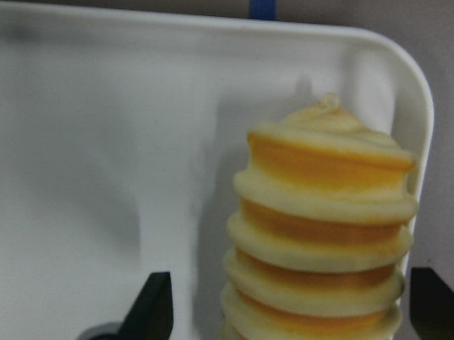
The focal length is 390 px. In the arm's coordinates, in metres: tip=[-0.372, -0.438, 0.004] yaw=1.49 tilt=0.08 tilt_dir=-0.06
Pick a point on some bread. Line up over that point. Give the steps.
Bread: pixel (325, 221)
Where the gripper would land: (288, 278)
Error right in the picture ≈ 0.010 m
Error up in the picture ≈ 0.040 m
Picture right, in the arm's axes = (cos(yaw), sin(yaw)) = (cos(1.49), sin(1.49)) = (0.081, 0.997)
Picture up, in the arm's axes = (-sin(yaw), cos(yaw)) = (-0.997, 0.081)
Move = error right × picture right + error up × picture up = 0.010 × (0.081, 0.997) + 0.040 × (-0.997, 0.081) = (-0.039, 0.013) m
Target = tip + move = (-0.372, -0.438) + (-0.039, 0.013) = (-0.411, -0.425) m
Distance to move = √((-0.039)² + 0.013²) = 0.041 m
Lined up already (within 0.02 m)? 0.041 ≥ 0.02, so no
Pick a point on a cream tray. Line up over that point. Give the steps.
Cream tray: pixel (115, 146)
Where the gripper would land: (288, 278)
Error right in the picture ≈ -0.067 m
Error up in the picture ≈ 0.056 m
Picture right, in the arm's axes = (cos(yaw), sin(yaw)) = (cos(1.49), sin(1.49)) = (0.081, 0.997)
Picture up, in the arm's axes = (-sin(yaw), cos(yaw)) = (-0.997, 0.081)
Move = error right × picture right + error up × picture up = -0.067 × (0.081, 0.997) + 0.056 × (-0.997, 0.081) = (-0.061, -0.062) m
Target = tip + move = (-0.372, -0.438) + (-0.061, -0.062) = (-0.433, -0.500) m
Distance to move = √((-0.061)² + (-0.062)²) = 0.087 m
Lined up already (within 0.02 m)? 0.087 ≥ 0.02, so no
